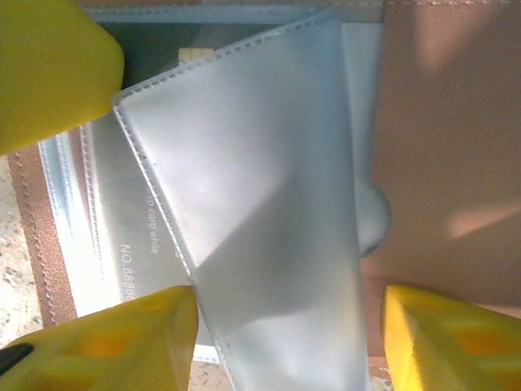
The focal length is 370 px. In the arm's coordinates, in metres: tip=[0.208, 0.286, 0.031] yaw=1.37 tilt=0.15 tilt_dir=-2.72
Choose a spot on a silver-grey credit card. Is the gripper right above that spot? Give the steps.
Silver-grey credit card: at (120, 244)
Spot straight below the gripper: (289, 296)
Gap right in the image: about -0.053 m
Gap up in the image: about 0.005 m
Image right, in the arm's axes = (cos(yaw), sin(yaw)) = (cos(1.37), sin(1.37)) = (0.199, 0.980)
Image up, in the arm's axes = (-sin(yaw), cos(yaw)) = (-0.980, 0.199)
Move = gap right * image right + gap up * image up = -0.053 * (0.199, 0.980) + 0.005 * (-0.980, 0.199) = (-0.015, -0.051) m
Goal = tip + move = (0.208, 0.286) + (-0.015, -0.051) = (0.193, 0.235) m
Distance to move = sqrt((-0.015)^2 + (-0.051)^2) = 0.053 m
Lined up (within 0.02 m)? 0.053 >= 0.02, so no
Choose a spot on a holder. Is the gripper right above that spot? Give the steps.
Holder: at (482, 126)
Spot straight below the gripper: (289, 296)
Gap right in the image: about 0.044 m
Gap up in the image: about 0.044 m
Image right, in the arm's axes = (cos(yaw), sin(yaw)) = (cos(1.37), sin(1.37)) = (0.199, 0.980)
Image up, in the arm's axes = (-sin(yaw), cos(yaw)) = (-0.980, 0.199)
Move = gap right * image right + gap up * image up = 0.044 * (0.199, 0.980) + 0.044 * (-0.980, 0.199) = (-0.034, 0.052) m
Goal = tip + move = (0.208, 0.286) + (-0.034, 0.052) = (0.174, 0.338) m
Distance to move = sqrt((-0.034)^2 + 0.052^2) = 0.062 m
Lined up (within 0.02 m)? 0.062 >= 0.02, so no
